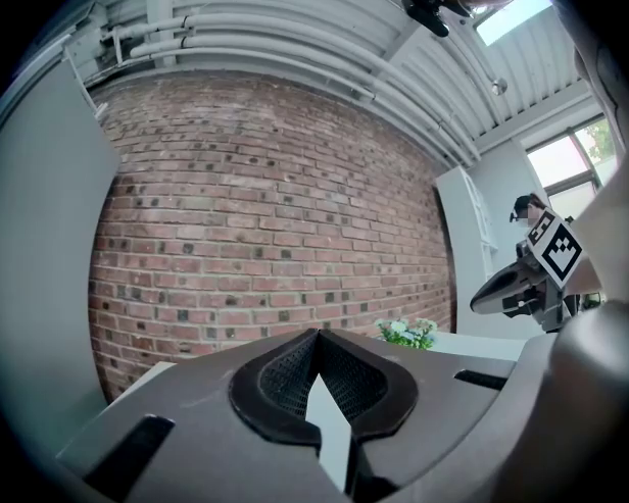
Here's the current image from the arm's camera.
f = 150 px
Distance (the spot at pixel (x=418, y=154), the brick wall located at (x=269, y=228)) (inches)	64
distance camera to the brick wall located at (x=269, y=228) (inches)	23
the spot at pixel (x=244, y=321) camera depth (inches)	19
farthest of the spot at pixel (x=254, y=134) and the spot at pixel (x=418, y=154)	spot at pixel (x=418, y=154)
